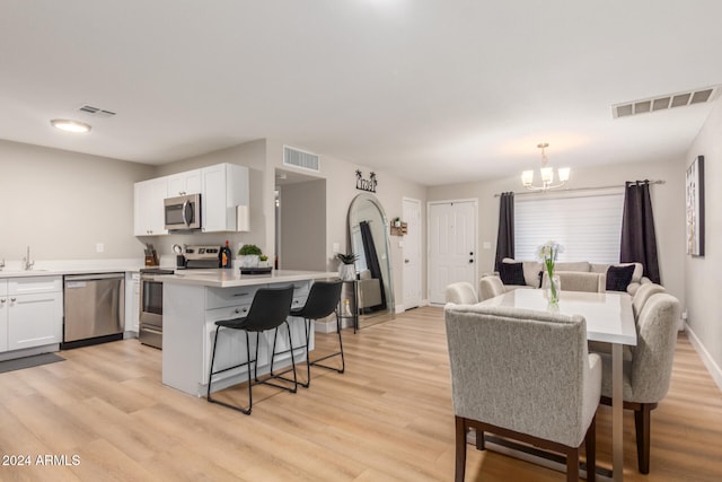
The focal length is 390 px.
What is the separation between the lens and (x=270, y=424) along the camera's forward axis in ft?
8.17

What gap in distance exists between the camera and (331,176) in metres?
5.32

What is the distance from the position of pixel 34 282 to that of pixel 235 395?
9.34 ft

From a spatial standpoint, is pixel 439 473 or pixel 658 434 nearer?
pixel 439 473

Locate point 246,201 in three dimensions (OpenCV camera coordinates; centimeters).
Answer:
(-132, -46, 448)

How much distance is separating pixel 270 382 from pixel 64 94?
2848mm

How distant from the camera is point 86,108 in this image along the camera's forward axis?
11.2 ft

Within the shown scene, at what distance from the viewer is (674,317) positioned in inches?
73.1

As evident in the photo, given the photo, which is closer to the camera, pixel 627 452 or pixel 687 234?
pixel 627 452

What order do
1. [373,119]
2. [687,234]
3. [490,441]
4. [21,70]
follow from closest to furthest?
[490,441] < [21,70] < [373,119] < [687,234]

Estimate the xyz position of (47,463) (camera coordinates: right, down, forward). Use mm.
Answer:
(-1653, 1173, 2051)

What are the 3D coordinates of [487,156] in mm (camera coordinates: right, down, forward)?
(1709, -1139, 5230)

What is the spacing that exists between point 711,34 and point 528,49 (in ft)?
3.30

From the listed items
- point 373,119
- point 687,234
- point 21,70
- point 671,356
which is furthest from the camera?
point 687,234

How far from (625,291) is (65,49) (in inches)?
252

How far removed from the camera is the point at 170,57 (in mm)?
2535

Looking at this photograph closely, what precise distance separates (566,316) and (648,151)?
491cm

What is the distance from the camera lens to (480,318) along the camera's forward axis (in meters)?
1.58

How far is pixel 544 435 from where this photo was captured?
154 centimetres

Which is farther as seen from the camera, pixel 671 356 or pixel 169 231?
pixel 169 231

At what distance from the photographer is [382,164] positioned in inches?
226

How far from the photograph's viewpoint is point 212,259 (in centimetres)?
479

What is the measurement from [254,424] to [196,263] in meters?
3.04
